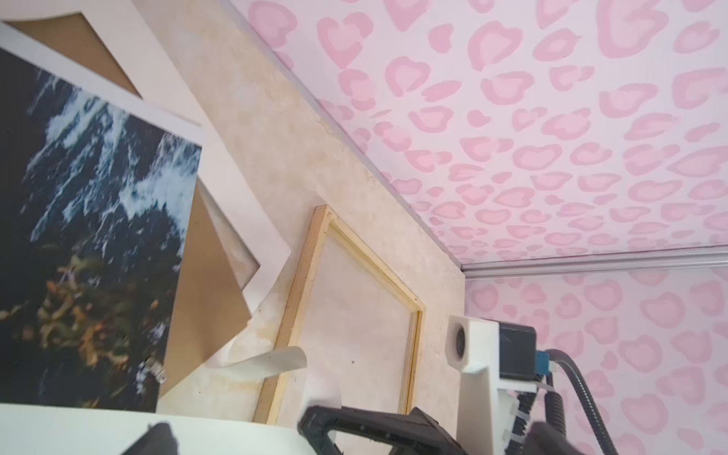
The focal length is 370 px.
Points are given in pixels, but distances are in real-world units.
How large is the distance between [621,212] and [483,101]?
40.3 centimetres

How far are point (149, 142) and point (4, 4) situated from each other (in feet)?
0.389

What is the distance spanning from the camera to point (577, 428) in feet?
2.600

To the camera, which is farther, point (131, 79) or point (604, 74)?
point (604, 74)

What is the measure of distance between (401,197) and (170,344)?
21.03 inches

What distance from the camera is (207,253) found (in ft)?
1.144

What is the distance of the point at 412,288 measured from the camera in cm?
72.4

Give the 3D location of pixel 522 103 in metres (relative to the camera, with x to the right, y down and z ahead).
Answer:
(0.219, -0.162, 0.525)

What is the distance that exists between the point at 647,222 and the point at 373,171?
549 millimetres

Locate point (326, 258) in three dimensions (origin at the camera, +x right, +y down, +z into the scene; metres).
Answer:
(-0.054, 0.040, 0.504)

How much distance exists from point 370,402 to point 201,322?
1.047 feet

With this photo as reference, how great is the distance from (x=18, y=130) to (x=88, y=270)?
0.099m

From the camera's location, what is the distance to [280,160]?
44.9 centimetres

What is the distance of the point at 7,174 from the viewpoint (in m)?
0.228

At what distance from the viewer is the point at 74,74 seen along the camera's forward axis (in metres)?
0.269

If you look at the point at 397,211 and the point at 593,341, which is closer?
the point at 397,211

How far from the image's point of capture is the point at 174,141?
0.332 metres

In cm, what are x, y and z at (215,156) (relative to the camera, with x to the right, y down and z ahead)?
(-15.4, -6.8, 37.0)

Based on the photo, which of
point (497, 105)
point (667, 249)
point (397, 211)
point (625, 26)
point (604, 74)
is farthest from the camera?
point (667, 249)

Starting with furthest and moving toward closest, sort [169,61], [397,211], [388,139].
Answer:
[397,211] > [388,139] > [169,61]

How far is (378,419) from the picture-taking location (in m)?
0.219

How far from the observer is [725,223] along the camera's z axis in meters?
0.709

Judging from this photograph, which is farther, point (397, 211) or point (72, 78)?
point (397, 211)
